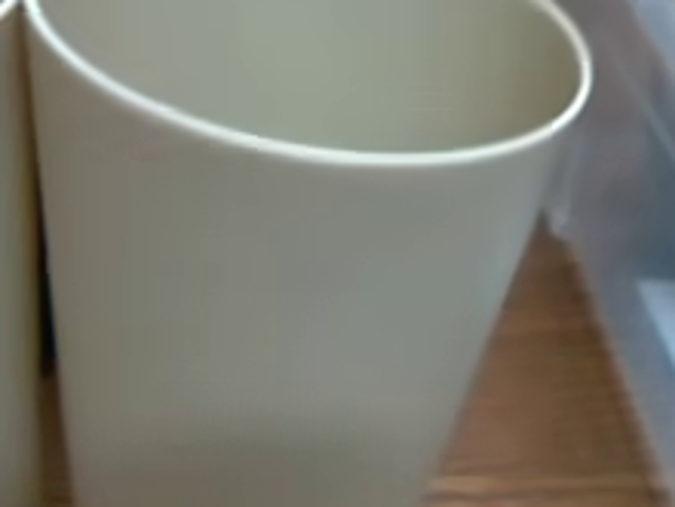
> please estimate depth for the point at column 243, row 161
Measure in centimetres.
13.2 cm
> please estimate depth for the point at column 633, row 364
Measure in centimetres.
32.5 cm
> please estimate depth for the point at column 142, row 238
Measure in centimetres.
14.9 cm
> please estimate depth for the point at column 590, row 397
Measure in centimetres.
33.2 cm
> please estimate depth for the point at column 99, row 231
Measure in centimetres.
15.4 cm
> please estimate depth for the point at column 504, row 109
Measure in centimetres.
18.6 cm
